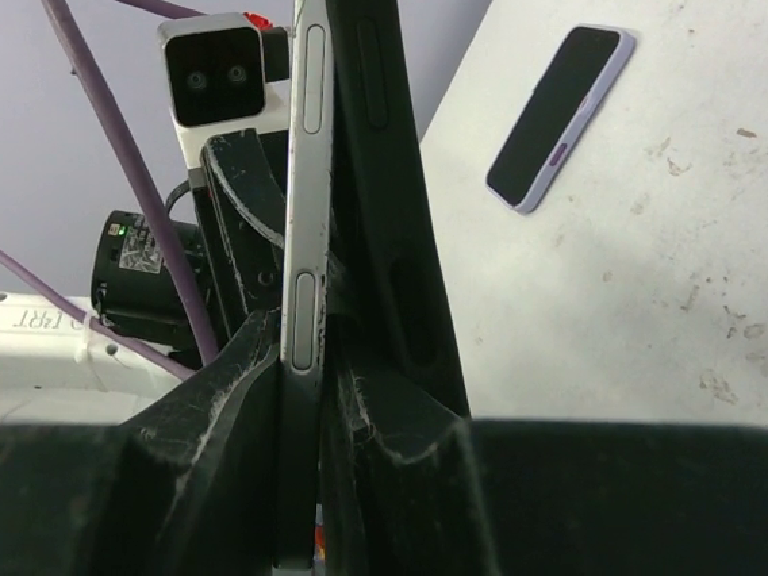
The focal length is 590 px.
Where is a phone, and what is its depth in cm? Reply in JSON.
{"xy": [592, 54], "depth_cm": 44.4}
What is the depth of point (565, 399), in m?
0.373
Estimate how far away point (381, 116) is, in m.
0.104
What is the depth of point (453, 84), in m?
0.679
